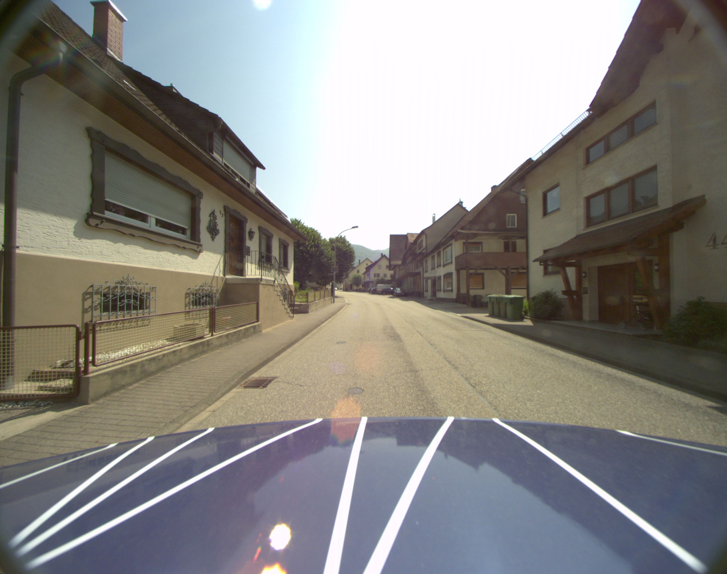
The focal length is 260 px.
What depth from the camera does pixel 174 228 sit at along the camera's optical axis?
20.7 ft

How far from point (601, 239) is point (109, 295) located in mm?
13177

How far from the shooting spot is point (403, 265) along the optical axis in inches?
2321

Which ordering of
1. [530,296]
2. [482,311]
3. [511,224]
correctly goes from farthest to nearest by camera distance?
1. [511,224]
2. [482,311]
3. [530,296]

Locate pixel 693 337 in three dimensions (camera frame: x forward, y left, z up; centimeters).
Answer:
(560, -721, -104)

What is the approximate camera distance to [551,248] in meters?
11.8

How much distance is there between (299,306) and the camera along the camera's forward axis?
46.7 feet

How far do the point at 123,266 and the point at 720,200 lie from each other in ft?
43.0

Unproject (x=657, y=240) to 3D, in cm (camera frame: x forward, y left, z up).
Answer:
(644, -737, 125)

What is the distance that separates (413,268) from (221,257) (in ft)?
137

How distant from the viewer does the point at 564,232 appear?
11.0 m

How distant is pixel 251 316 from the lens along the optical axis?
7861 mm

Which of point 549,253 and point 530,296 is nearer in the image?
point 549,253

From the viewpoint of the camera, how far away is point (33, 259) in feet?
12.0

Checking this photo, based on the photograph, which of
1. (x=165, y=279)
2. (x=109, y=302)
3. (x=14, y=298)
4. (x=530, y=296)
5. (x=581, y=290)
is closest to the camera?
(x=14, y=298)

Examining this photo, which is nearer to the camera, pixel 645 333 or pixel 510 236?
pixel 645 333

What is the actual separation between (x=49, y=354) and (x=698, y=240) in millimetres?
13251

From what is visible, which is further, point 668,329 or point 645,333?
point 645,333

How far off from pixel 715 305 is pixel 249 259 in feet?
43.9

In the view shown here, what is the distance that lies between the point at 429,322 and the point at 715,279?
27.6 feet

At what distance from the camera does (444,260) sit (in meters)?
25.8

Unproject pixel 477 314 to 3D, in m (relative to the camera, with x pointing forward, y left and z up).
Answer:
(15.89, -7.00, -1.55)

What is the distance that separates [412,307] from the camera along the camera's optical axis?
2114 centimetres
